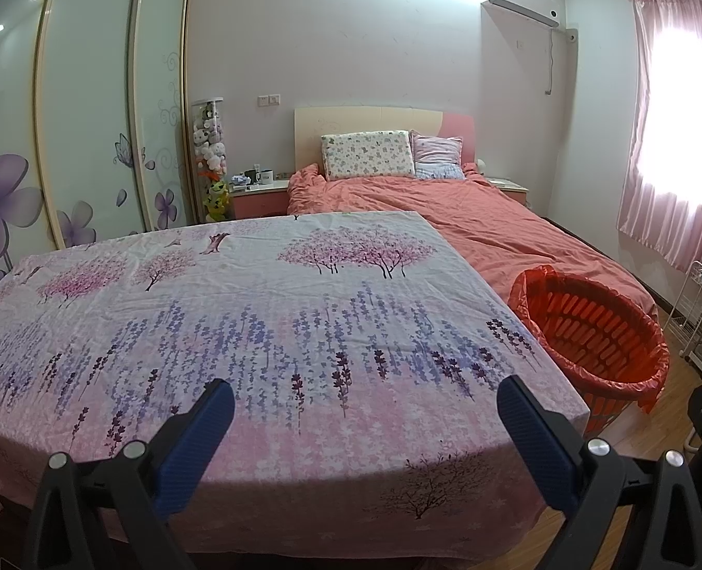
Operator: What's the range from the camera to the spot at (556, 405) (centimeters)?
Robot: 23.3 cm
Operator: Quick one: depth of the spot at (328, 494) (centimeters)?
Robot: 19.7 cm
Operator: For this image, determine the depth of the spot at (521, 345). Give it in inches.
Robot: 12.1 in
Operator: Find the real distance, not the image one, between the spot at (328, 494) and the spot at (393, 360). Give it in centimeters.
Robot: 14.2 cm
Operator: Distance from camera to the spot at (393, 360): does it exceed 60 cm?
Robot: no
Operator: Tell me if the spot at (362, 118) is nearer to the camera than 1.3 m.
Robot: no
